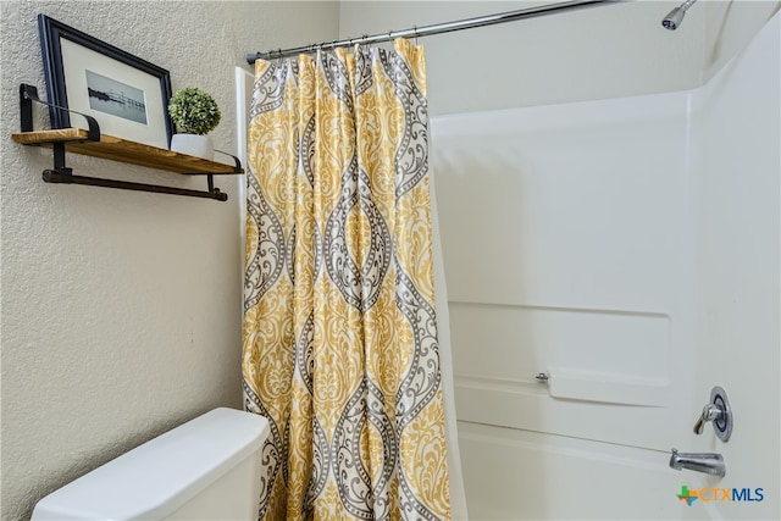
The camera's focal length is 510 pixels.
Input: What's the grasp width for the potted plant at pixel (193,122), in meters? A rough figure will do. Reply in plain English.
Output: It's about 0.1m across.
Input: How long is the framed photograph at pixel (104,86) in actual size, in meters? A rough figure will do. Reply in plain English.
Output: Around 0.4m, longest side.
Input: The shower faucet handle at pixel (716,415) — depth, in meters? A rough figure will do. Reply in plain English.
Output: About 1.5m.
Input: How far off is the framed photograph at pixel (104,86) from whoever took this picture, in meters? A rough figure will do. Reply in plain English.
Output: The camera is 1.2m from the framed photograph at pixel (104,86).
